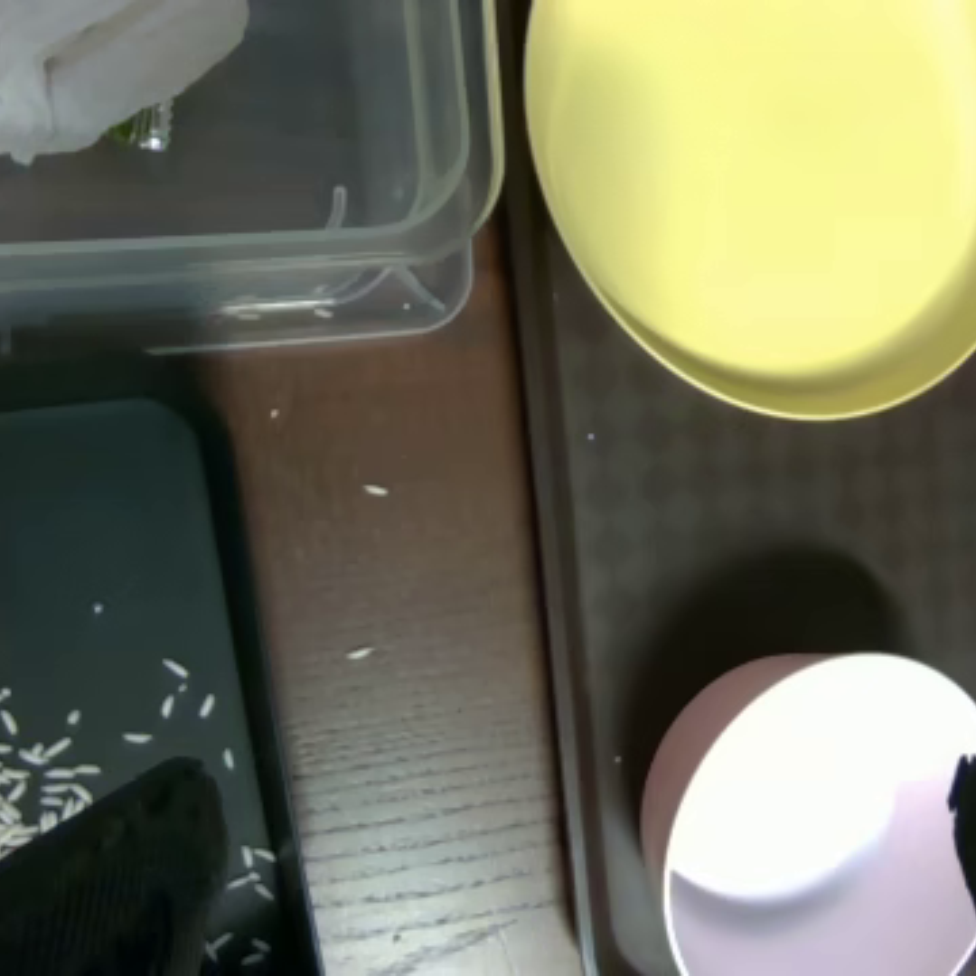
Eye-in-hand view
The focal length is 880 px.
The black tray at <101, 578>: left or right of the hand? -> left
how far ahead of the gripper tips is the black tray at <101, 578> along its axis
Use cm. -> 12.4
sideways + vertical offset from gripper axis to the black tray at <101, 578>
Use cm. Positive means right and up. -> -12.5, -5.0
